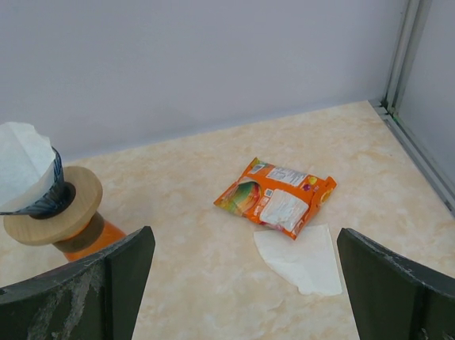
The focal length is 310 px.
Side offset from my fingertips to the snack bag near (273,196)? A rough figure will do.
4 centimeters right
How far must I push the gripper forward so the fingertips line up with the coffee filter near (302,258)? A rough figure will do.
13 centimeters
Quick one: lateral offset from the jaws to the coffee filter near (302,258)? A rough figure will do.
7 centimeters right
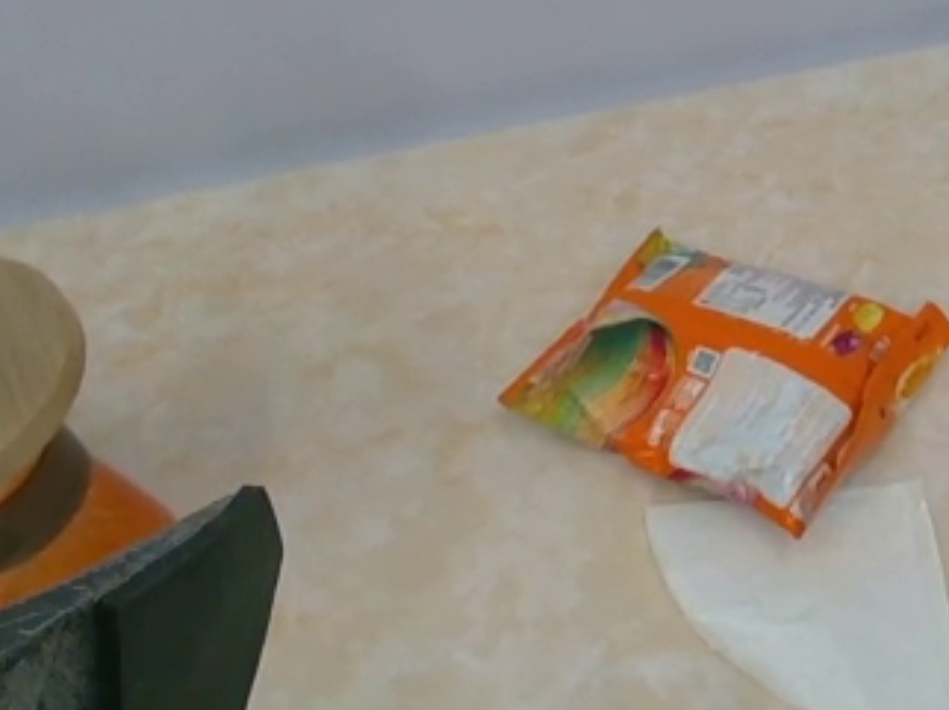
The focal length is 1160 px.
Side offset from my fingertips to the coffee filter near (820,602)? A rough figure will do.
7 centimeters right
How far must I push the gripper forward so the fingertips line up with the orange snack packet near (732,381)? A rough figure will do.
23 centimeters
Quick one: lateral offset from the jaws to the orange snack packet near (732,381)? A rough figure will do.
4 centimeters right
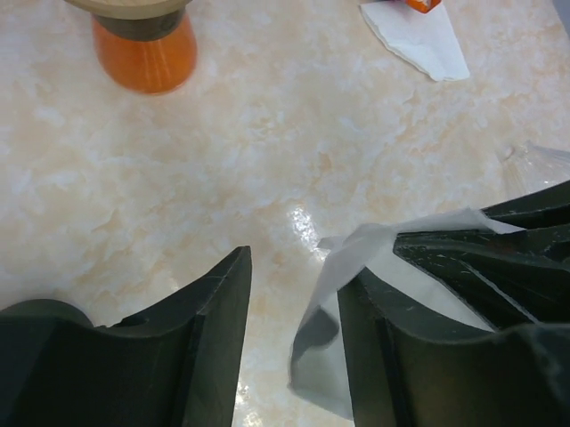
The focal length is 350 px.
Side offset from my fingertips to the orange dripper near (144,49)? A rough figure will do.
12 centimeters left
How far must I push the gripper forward so the fingertips line up with the orange dripper near (144,49)? A rough figure will do.
19 centimeters
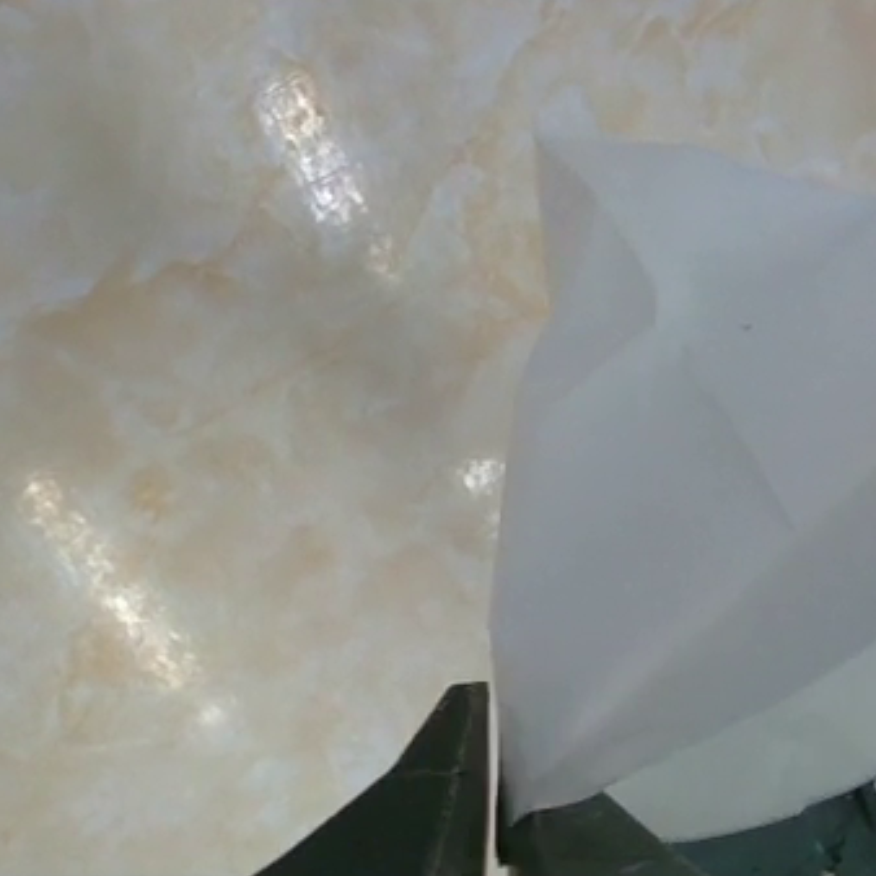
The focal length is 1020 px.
Side offset from my fingertips to the white paper coffee filter near (783,485)? A rough figure will do.
3 centimeters right
